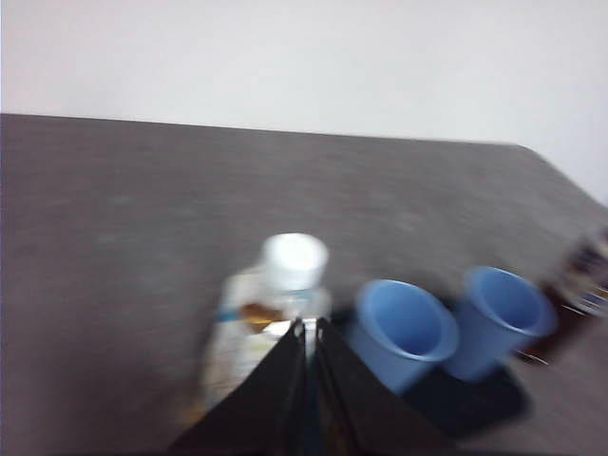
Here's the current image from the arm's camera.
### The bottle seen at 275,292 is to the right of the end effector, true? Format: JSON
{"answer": false}

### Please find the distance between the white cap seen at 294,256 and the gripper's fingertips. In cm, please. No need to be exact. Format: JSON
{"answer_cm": 11}

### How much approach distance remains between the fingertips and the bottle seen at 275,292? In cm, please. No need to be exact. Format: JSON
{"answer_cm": 11}

